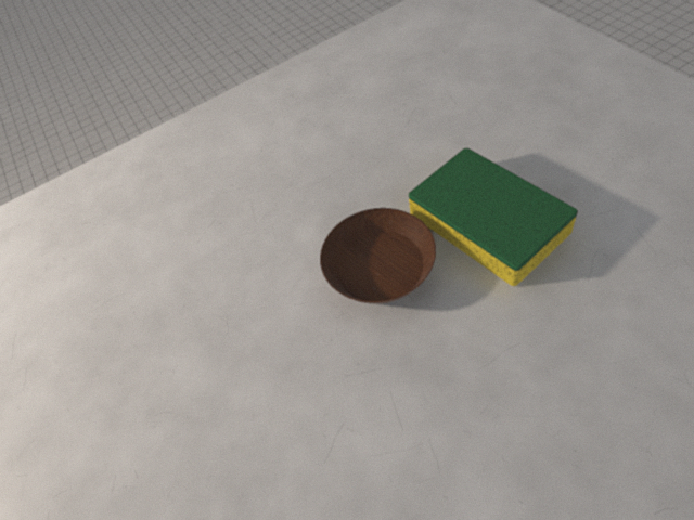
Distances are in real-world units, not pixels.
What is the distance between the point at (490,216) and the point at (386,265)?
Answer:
9.2 cm.
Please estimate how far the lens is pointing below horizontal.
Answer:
53°.
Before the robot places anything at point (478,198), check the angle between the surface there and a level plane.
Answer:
0°.
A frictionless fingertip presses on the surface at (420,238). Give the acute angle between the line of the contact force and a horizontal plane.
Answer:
30°.
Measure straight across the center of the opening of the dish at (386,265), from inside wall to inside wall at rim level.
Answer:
9.1 cm.
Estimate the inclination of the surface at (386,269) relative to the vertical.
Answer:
90°.
